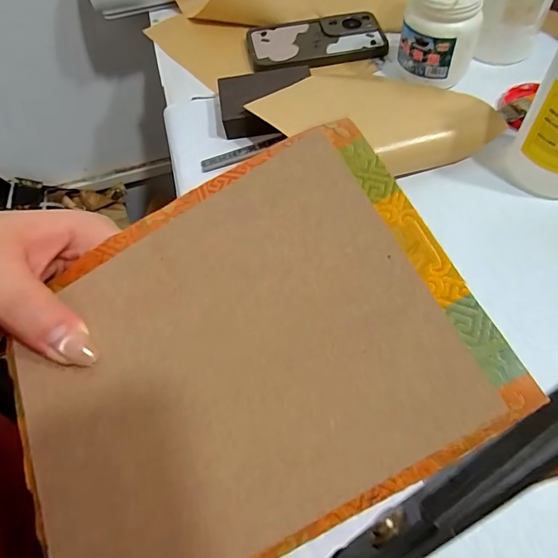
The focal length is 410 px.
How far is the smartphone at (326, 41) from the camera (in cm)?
49.3
